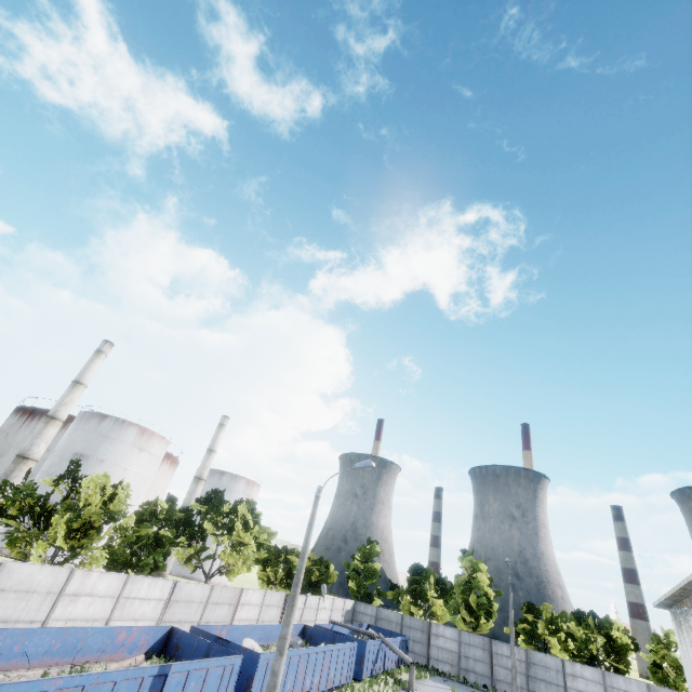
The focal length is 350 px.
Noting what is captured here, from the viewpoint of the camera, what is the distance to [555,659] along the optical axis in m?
30.6

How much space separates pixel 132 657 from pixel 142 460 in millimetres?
40063

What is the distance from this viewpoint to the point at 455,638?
3400 cm

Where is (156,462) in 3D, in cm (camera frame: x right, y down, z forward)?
(-2802, 1716, 5109)

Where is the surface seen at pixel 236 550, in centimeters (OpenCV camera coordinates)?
(-934, 1744, 2945)

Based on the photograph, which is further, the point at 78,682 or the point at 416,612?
the point at 416,612

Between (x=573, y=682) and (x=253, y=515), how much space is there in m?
30.7

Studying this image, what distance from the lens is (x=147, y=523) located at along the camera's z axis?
77.2ft

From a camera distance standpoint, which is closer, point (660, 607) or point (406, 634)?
point (660, 607)

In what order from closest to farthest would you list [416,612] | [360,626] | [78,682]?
[78,682]
[360,626]
[416,612]

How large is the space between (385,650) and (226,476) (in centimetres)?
4507

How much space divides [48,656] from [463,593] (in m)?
37.2

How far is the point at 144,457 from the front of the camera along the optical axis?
160 ft

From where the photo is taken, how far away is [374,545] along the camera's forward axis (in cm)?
4344

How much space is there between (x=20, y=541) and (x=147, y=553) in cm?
902

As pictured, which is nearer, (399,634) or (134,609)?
(134,609)

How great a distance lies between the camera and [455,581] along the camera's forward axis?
3772cm

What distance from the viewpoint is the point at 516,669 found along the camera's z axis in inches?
1195

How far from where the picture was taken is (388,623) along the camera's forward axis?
120ft

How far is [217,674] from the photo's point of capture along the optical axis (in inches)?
526

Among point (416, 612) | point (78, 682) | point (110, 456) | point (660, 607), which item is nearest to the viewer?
point (78, 682)

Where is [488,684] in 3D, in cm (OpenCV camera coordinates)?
(1288, 3071, 3134)

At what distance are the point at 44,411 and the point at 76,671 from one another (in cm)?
9083
